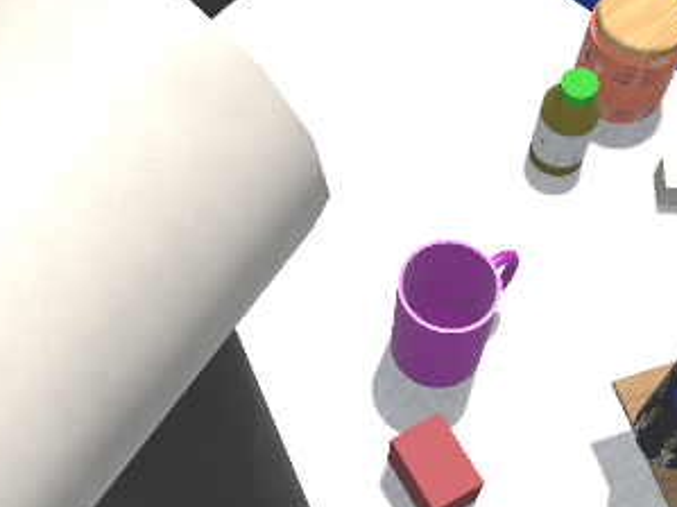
> How far is pixel x=234, y=272 from where the picture was taken? I need it in m. Format: JSON
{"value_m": 0.246}
> Is the jar at pixel x=635, y=46 at less than 0.6m from the camera? Format: JSON
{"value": false}
> Give the depth of pixel x=496, y=35 relative to the camera. I need it in m. Format: JSON
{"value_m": 1.065}
> depth of the mug at pixel x=447, y=299
I need it in m. Format: JSON
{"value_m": 0.927}
> distance camera the block at pixel x=433, y=469
I need it in m. Format: JSON
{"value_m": 0.824}
> camera to pixel x=435, y=467 distance pls
I need it in m. Format: JSON
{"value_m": 0.825}
> Give me the depth of pixel x=408, y=351. I need it in m. Format: JSON
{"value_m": 0.867}
